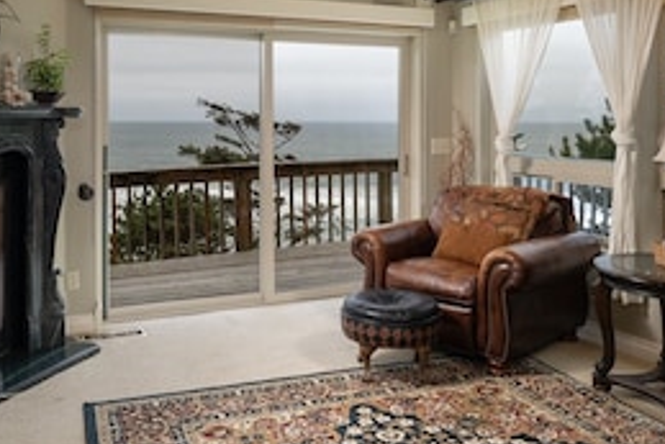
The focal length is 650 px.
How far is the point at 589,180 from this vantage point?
424 cm

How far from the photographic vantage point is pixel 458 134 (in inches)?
200

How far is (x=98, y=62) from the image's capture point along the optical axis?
12.7ft

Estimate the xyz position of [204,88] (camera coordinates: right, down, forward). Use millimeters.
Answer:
(-902, -944, 4389)

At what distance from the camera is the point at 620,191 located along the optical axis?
3.79 meters

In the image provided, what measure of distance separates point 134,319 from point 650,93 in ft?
11.2

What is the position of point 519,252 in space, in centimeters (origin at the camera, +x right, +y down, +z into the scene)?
(93, 12, 344)

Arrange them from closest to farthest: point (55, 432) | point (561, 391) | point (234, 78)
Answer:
1. point (55, 432)
2. point (561, 391)
3. point (234, 78)

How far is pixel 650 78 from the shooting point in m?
3.72

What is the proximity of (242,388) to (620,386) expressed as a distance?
5.97ft

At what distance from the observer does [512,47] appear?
4459mm

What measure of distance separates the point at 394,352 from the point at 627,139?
176 cm

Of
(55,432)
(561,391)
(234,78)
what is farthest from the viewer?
(234,78)

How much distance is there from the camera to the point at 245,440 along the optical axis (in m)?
2.80

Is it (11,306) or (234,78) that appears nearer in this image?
(11,306)

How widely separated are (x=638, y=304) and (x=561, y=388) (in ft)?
2.71

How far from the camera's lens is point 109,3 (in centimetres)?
375

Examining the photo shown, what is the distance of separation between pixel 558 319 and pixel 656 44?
1625 mm

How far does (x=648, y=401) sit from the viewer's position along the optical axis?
3312mm

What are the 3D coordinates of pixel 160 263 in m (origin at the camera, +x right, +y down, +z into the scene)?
(-1.33, 0.28, 5.01)

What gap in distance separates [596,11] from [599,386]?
2.05 metres

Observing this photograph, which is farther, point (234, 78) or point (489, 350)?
point (234, 78)

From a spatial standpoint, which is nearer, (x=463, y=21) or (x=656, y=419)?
(x=656, y=419)
